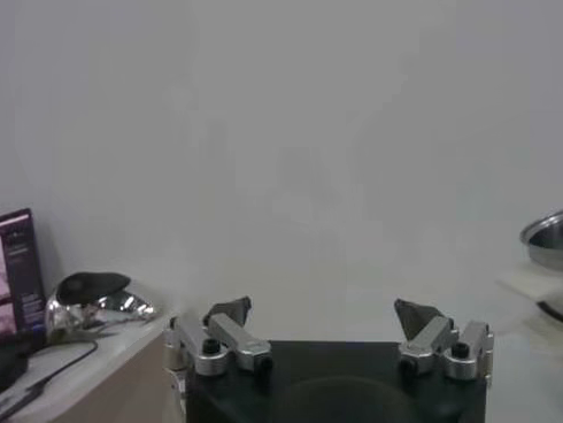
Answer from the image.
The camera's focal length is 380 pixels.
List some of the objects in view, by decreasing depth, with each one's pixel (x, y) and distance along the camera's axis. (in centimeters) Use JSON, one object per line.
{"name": "shiny silver object", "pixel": [130, 304], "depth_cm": 66.4}
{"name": "black computer mouse", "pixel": [79, 287], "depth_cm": 65.4}

